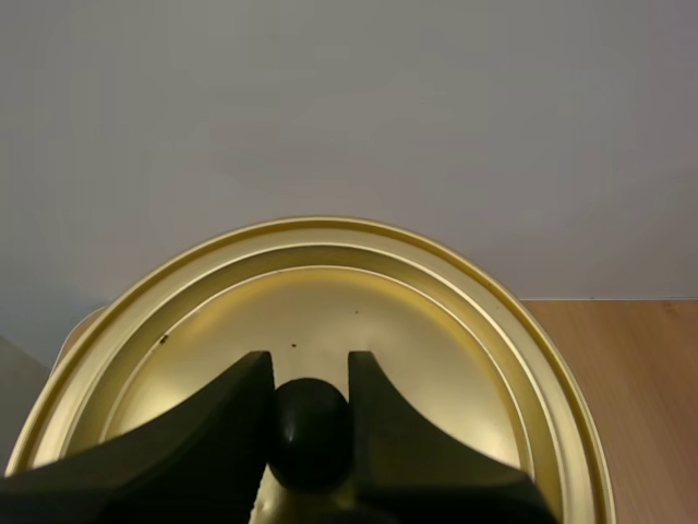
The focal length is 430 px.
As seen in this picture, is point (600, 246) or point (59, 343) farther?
point (59, 343)

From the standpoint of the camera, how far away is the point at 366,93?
22.4 centimetres

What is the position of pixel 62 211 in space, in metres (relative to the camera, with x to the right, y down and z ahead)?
(-0.204, -0.035, 0.292)

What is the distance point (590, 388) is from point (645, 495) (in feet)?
0.262

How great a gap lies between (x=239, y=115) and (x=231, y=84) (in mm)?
19

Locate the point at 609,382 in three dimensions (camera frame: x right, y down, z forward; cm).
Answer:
(21.3, 10.2, 35.4)

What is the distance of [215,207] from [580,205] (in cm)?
25.6

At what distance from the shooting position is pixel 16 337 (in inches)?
17.17

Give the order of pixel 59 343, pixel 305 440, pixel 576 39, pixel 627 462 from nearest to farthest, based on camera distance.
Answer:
pixel 305 440
pixel 576 39
pixel 627 462
pixel 59 343

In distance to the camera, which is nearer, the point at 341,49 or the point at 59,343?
the point at 341,49

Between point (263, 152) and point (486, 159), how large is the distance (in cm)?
13.7

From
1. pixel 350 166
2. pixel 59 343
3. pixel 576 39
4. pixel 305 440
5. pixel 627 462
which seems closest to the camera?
pixel 305 440

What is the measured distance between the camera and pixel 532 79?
21.8cm

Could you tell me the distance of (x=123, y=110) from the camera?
0.229 meters

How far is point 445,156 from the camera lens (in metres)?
0.259

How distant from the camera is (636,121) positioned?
24.1 cm

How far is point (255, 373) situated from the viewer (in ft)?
0.366

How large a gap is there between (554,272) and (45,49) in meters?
0.376

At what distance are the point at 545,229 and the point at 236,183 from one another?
0.743 feet

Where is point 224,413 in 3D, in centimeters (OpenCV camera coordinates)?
(-2.8, 3.2, 8.8)

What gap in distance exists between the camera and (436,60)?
0.209 metres

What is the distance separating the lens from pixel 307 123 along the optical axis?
9.41 inches
